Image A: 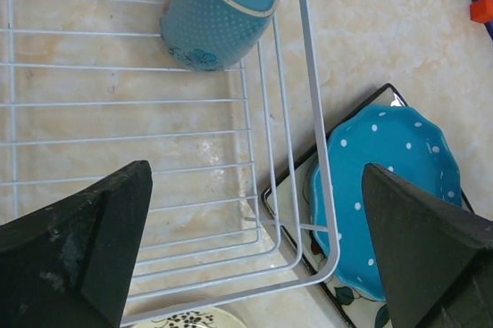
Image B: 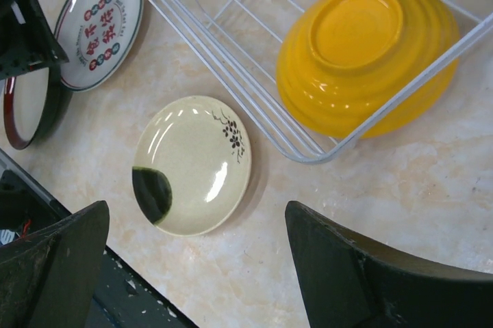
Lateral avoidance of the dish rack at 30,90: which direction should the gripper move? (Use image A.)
right
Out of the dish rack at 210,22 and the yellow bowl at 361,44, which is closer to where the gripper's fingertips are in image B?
the yellow bowl
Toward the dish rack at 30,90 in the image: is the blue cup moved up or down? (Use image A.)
down
